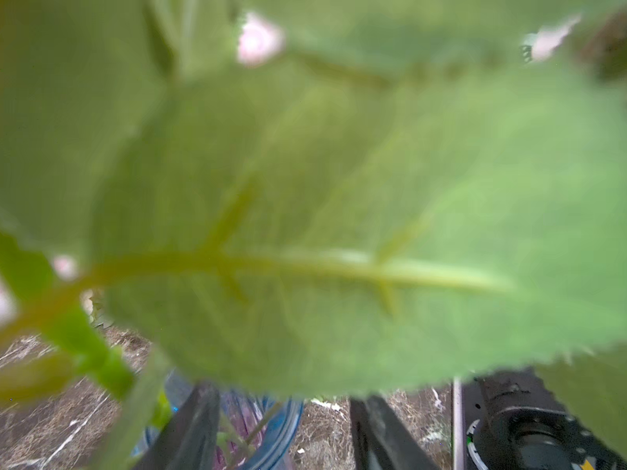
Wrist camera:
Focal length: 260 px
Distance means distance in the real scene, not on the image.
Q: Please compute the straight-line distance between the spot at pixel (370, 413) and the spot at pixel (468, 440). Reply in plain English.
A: approx 360 mm
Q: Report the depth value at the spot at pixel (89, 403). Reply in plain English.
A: Roughly 334 mm.
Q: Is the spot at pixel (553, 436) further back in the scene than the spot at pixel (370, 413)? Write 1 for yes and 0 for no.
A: 1
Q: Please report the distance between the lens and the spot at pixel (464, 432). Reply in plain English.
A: Somewhere near 346 mm.
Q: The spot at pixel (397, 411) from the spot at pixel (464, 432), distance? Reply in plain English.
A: roughly 76 mm
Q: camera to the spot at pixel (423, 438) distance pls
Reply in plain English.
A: The camera is 342 mm from the spot at pixel (423, 438).
